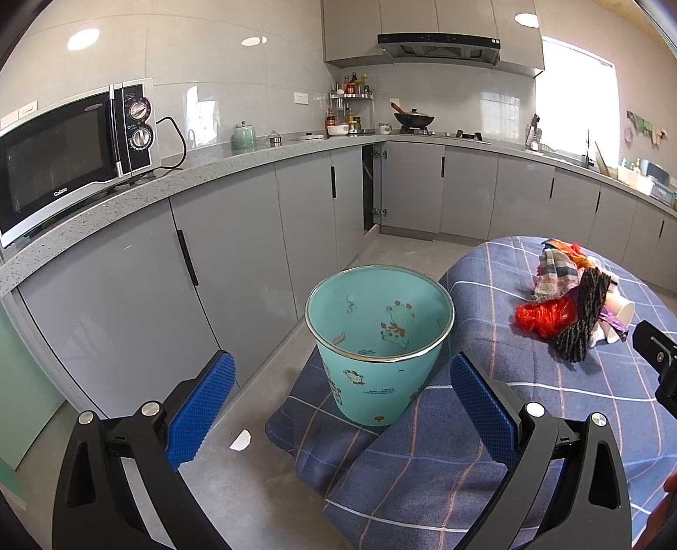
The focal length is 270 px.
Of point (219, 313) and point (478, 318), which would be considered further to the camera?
point (219, 313)

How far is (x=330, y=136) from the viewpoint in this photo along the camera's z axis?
1.715 meters

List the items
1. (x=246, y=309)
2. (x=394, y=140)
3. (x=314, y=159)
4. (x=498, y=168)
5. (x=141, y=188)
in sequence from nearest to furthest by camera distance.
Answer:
(x=141, y=188) → (x=246, y=309) → (x=314, y=159) → (x=498, y=168) → (x=394, y=140)

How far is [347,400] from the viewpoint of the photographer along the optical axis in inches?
15.39

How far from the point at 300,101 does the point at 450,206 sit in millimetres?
1316

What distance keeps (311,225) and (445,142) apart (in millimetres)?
1166

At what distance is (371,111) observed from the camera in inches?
82.23

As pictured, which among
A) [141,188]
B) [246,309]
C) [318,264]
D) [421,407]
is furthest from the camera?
[318,264]

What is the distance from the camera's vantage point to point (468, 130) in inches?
72.29

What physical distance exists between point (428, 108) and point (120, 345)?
2473 millimetres

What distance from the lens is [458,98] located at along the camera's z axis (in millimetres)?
1727

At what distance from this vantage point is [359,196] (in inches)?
58.06

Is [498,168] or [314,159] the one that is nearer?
[314,159]

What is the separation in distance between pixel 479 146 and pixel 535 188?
0.482 m

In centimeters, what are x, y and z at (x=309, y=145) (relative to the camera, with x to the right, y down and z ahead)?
(-10.5, -46.6, 88.0)

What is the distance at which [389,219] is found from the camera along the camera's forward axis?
1987mm

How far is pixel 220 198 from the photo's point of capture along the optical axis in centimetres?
61.2

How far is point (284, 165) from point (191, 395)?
33.61 inches

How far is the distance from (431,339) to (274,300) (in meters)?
0.634

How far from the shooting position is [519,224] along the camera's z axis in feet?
5.133

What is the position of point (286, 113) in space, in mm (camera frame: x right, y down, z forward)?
(-350, -1080, 1536)

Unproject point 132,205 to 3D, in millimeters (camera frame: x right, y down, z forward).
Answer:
(-383, -132, 378)

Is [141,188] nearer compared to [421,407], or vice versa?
[421,407]
